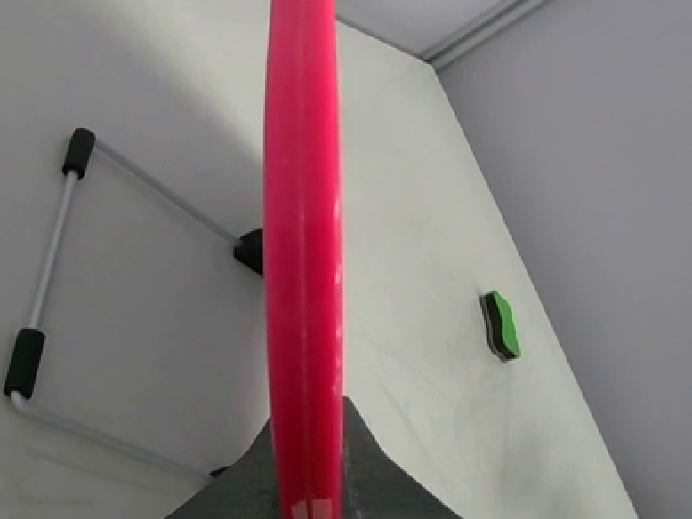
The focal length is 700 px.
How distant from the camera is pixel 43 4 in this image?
36.6 cm

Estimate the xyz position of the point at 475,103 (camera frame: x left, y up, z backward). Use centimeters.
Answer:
(-18.6, 22.1, -103.7)

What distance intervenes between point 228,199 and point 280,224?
1.211 ft

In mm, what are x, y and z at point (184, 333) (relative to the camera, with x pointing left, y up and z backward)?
(80, -37, -342)

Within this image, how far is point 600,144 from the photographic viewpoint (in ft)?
3.174

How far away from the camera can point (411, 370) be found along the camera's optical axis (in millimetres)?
532

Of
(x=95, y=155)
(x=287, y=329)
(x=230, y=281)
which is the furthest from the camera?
(x=230, y=281)

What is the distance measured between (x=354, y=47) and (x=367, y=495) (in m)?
0.711

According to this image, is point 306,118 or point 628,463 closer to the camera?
point 306,118

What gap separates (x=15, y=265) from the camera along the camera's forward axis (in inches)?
10.93

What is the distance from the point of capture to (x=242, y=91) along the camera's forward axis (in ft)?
1.655

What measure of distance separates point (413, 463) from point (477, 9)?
687 millimetres

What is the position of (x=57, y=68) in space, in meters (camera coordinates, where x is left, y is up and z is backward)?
(0.144, 0.095, -0.354)

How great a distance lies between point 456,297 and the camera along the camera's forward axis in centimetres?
68.7

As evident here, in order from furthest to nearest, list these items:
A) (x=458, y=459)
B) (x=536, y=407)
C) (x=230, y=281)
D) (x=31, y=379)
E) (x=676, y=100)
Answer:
(x=676, y=100), (x=536, y=407), (x=458, y=459), (x=230, y=281), (x=31, y=379)

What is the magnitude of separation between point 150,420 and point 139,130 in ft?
0.551

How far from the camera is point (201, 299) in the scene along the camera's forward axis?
365 millimetres

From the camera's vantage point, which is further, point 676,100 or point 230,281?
point 676,100

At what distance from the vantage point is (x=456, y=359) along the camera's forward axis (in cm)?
61.9

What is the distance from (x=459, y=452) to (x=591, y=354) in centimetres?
50.7

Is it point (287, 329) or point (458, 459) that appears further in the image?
point (458, 459)

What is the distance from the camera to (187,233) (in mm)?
379

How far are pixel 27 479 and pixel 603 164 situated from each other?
2.904 ft
